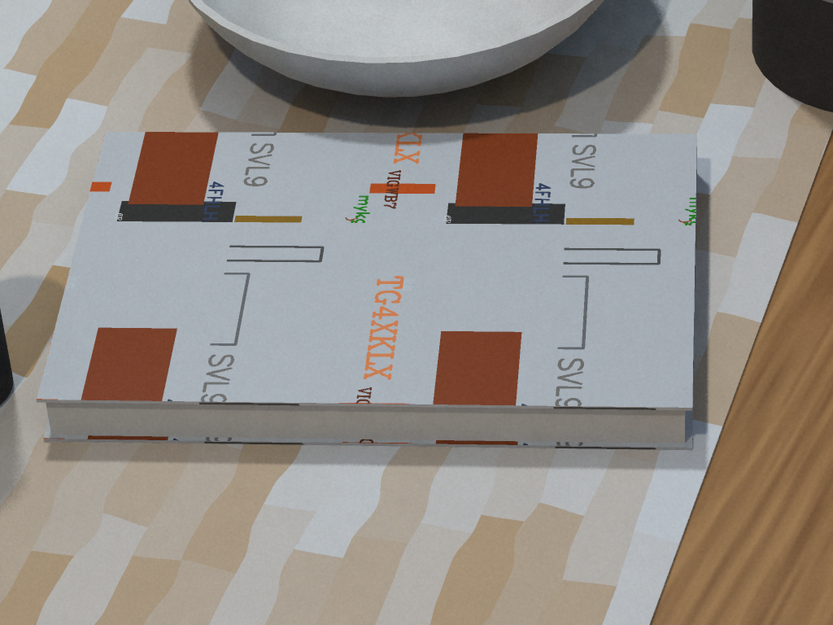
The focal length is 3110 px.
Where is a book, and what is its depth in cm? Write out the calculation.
Pixel: (381, 291)
Edges: (66, 283), (694, 292)
Size in pixels = √((694 − 66)² + (292 − 283)²) = 628 px
Physical size ≈ 17.7 cm
Distance = focal length × physical size / size in pixels = 3110 × 17.7 / 628 = 87.7 cm
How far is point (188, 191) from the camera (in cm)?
91.1
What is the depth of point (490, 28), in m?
0.99
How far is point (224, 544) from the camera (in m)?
0.82
